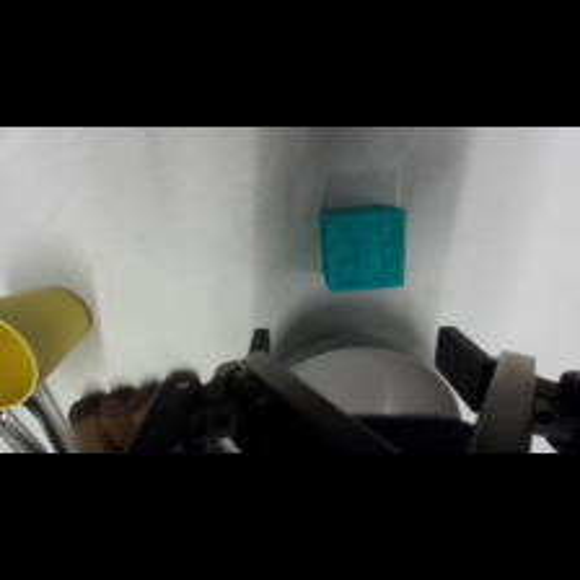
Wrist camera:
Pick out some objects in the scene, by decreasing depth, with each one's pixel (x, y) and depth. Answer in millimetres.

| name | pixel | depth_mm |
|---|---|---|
| metal utensil | [42, 402] | 304 |
| yellow cup | [42, 327] | 226 |
| teal cube | [363, 247] | 217 |

